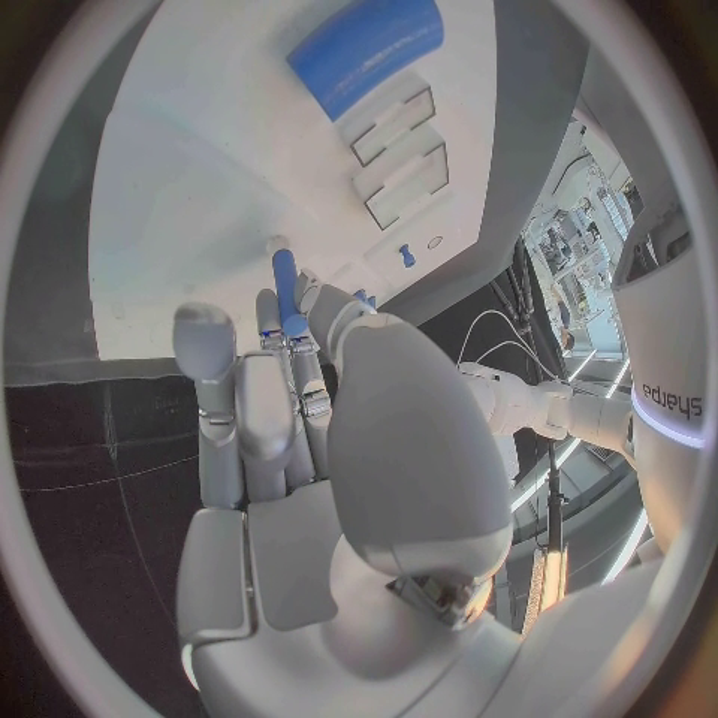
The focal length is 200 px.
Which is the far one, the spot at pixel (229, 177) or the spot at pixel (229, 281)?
the spot at pixel (229, 281)
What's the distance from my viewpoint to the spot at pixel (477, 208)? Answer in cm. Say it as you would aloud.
twenty centimetres
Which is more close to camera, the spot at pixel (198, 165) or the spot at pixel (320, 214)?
the spot at pixel (198, 165)
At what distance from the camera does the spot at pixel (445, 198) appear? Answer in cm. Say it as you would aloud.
seventeen centimetres
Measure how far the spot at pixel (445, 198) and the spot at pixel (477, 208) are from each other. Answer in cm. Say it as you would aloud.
eight centimetres
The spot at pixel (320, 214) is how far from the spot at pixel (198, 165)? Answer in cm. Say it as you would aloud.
nine centimetres
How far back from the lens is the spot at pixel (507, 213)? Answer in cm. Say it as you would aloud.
twenty-four centimetres
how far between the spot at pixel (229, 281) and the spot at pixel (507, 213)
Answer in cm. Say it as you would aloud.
thirty-nine centimetres
